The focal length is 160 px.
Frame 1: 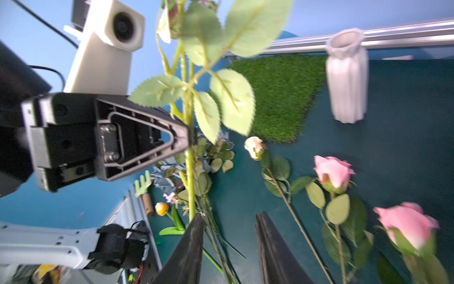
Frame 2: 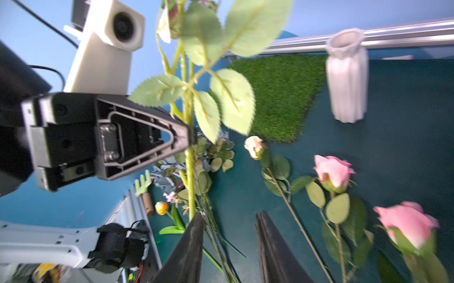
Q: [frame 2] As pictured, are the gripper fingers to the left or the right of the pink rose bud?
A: Left.
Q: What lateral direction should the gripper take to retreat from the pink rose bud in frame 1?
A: Left.
